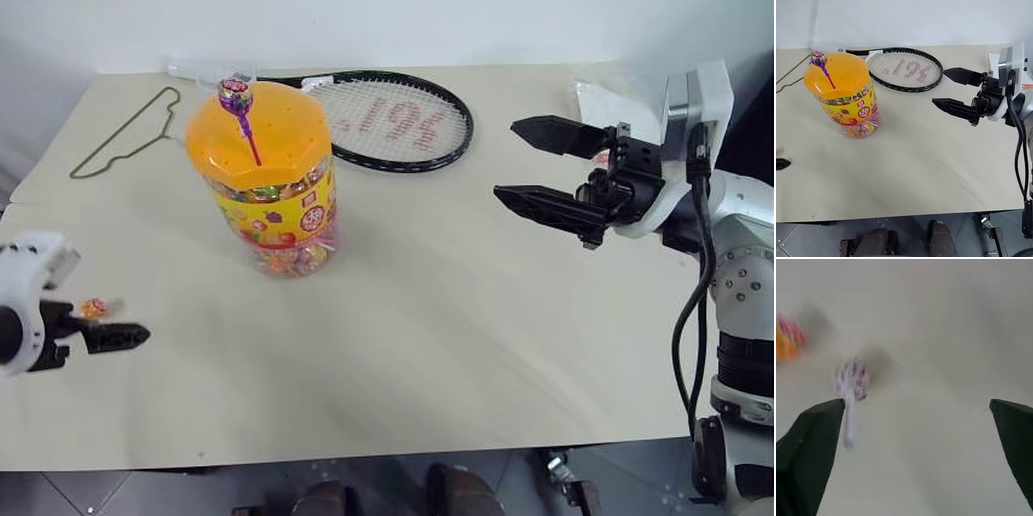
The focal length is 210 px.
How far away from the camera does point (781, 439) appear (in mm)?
63

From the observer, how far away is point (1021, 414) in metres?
0.078

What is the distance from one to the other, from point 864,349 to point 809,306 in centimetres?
5.5

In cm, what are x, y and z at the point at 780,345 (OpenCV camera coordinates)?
(-8.9, -3.0, 15.0)

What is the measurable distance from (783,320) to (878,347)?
0.238ft

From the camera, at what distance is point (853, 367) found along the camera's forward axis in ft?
0.528

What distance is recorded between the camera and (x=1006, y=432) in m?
0.089

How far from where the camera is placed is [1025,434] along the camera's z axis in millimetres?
75

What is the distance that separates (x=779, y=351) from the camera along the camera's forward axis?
0.151 m

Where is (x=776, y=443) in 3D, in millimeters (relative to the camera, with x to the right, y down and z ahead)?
(-38, 17, 63)

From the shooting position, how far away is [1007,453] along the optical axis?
3.41 inches

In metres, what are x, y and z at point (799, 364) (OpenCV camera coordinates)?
(-0.084, -0.018, 0.168)

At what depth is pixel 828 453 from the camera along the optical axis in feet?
0.260

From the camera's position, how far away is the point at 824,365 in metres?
0.168
